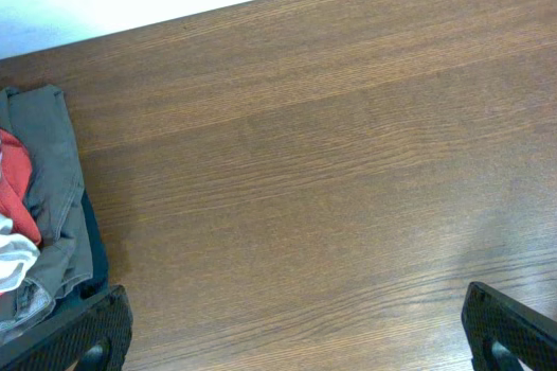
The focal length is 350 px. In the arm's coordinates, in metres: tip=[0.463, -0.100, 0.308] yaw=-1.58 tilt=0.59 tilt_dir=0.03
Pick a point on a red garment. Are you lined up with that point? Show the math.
Red garment: at (5, 196)
Spot straight below the gripper: (304, 244)
Gap right in the picture ~ -0.286 m
Gap up in the picture ~ 0.046 m
Picture right, in the arm's axes = (cos(yaw), sin(yaw)) = (cos(-1.58), sin(-1.58)) = (-0.009, -1.000)
Picture up, in the arm's axes = (-sin(yaw), cos(yaw)) = (1.000, -0.009)
Move = gap right * picture right + gap up * picture up = -0.286 * (-0.009, -1.000) + 0.046 * (1.000, -0.009) = (0.049, 0.286) m
Goal = tip + move = (0.463, -0.100) + (0.049, 0.286) = (0.512, 0.186) m
Length of the move = sqrt(0.049**2 + 0.286**2) = 0.290 m
Lined up (within 0.02 m)? 0.290 >= 0.02, so no
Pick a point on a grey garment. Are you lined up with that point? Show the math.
Grey garment: at (31, 111)
Spot straight below the gripper: (304, 244)
Gap right in the picture ~ -0.315 m
Gap up in the picture ~ 0.148 m
Picture right, in the arm's axes = (cos(yaw), sin(yaw)) = (cos(-1.58), sin(-1.58)) = (-0.009, -1.000)
Picture up, in the arm's axes = (-sin(yaw), cos(yaw)) = (1.000, -0.009)
Move = gap right * picture right + gap up * picture up = -0.315 * (-0.009, -1.000) + 0.148 * (1.000, -0.009) = (0.151, 0.314) m
Goal = tip + move = (0.463, -0.100) + (0.151, 0.314) = (0.614, 0.214) m
Length of the move = sqrt(0.151**2 + 0.314**2) = 0.348 m
Lined up (within 0.02 m)? 0.348 >= 0.02, so no
